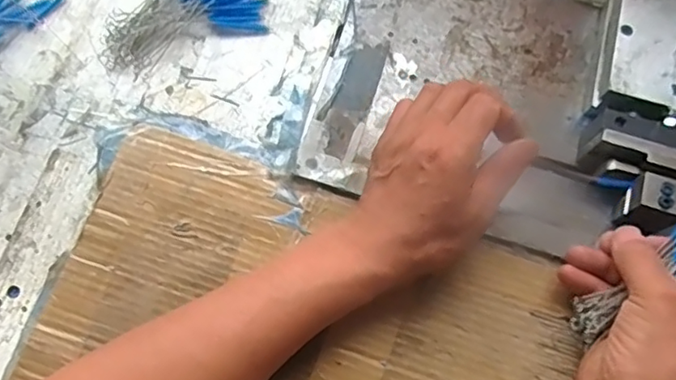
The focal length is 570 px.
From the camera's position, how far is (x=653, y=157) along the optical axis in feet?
1.343

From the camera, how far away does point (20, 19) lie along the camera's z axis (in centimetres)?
46.7

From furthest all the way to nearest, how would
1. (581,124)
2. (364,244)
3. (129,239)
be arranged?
(581,124)
(129,239)
(364,244)

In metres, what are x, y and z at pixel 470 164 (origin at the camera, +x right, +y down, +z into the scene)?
(0.081, -0.016, 0.359)

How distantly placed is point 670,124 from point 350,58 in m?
0.236

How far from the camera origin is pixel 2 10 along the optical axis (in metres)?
0.458

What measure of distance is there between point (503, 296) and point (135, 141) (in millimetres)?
296

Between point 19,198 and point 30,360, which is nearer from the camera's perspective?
point 30,360

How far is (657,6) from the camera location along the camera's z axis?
45.9cm

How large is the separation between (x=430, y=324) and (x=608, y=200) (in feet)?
0.540

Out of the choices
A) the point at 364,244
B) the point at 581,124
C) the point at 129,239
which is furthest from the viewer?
the point at 581,124

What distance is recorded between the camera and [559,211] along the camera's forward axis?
437 millimetres

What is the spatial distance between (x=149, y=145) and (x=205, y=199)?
6.4cm

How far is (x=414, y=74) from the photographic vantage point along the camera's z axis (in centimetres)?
46.6

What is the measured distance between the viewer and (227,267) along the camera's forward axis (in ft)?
1.340

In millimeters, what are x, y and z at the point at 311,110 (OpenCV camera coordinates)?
(-22, -63, 452)

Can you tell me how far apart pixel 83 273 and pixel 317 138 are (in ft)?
0.652

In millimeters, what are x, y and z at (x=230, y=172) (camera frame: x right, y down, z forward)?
(-83, -13, 431)

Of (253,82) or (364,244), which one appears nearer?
(364,244)

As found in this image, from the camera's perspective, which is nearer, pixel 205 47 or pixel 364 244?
pixel 364 244

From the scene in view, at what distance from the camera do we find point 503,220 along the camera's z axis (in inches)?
16.94

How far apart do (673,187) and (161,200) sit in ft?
1.171

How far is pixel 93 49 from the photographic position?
462mm
